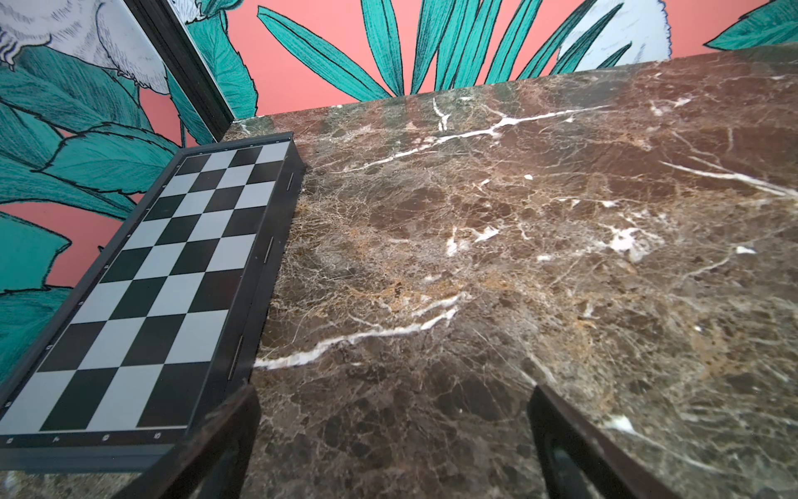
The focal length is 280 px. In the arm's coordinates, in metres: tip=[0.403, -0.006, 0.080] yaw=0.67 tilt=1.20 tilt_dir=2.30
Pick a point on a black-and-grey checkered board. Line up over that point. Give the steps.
Black-and-grey checkered board: at (151, 280)
Going straight down, the gripper lands at: (412, 437)
Gap right in the picture ≈ -0.166 m
Gap up in the picture ≈ 0.082 m
Picture right, in the arm's axes = (cos(yaw), sin(yaw)) = (cos(0.67), sin(0.67)) = (0.784, 0.621)
Picture up, in the arm's axes = (-sin(yaw), cos(yaw)) = (-0.621, 0.784)
Move = gap right * picture right + gap up * picture up = -0.166 * (0.784, 0.621) + 0.082 * (-0.621, 0.784) = (-0.181, -0.039) m
Goal = tip + move = (0.403, -0.006) + (-0.181, -0.039) = (0.222, -0.045) m
Length of the move = sqrt((-0.181)^2 + (-0.039)^2) = 0.185 m
Already lined up (within 0.02 m)? 0.185 >= 0.02, so no
